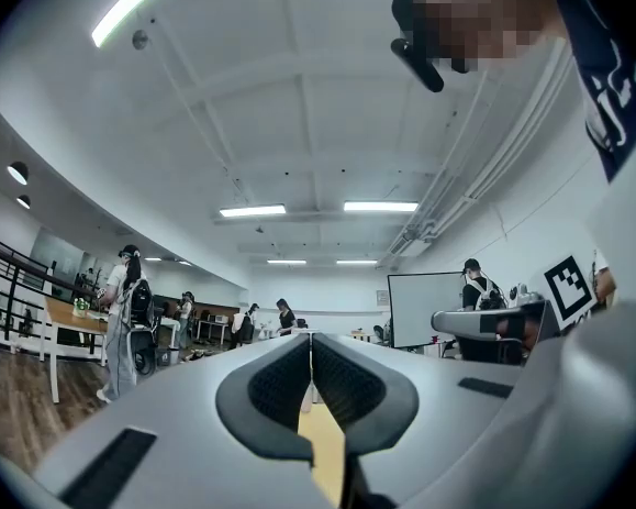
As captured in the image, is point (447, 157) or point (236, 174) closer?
point (447, 157)

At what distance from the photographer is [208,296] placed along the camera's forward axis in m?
6.243

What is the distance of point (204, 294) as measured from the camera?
247.01 inches

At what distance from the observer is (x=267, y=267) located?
6.758 m

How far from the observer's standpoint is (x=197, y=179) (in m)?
3.055

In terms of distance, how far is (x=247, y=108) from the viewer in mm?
1908

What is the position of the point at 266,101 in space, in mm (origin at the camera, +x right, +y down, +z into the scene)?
(-729, -2246, 1850)

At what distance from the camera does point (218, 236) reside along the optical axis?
452.9 centimetres

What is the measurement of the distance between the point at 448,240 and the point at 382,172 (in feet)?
7.633

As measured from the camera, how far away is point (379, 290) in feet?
20.119

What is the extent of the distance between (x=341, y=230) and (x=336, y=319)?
3.317 meters

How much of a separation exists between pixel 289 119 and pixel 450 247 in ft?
14.016

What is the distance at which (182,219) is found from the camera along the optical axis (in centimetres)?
313.3

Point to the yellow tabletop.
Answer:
[325, 455]

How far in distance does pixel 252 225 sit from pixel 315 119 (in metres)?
3.372

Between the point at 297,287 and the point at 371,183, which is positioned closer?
the point at 371,183

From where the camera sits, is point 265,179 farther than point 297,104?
Yes

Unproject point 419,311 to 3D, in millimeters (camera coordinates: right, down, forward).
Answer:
(1322, 743, 1935)
